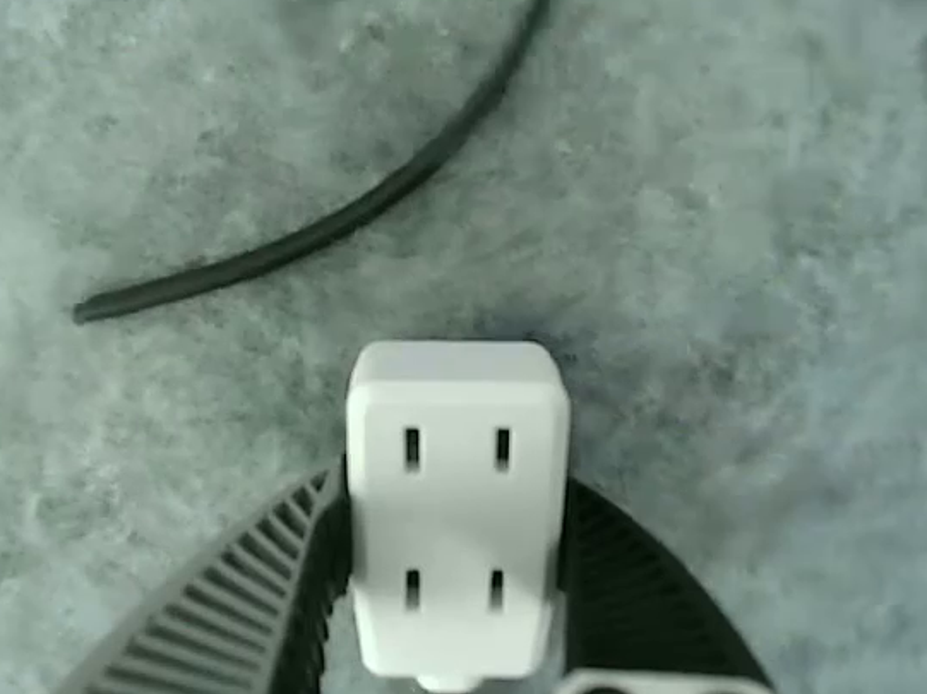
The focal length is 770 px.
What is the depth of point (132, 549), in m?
0.134
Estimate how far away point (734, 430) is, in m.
0.126
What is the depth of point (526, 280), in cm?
12.3
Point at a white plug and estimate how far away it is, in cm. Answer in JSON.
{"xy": [458, 425], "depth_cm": 10.3}
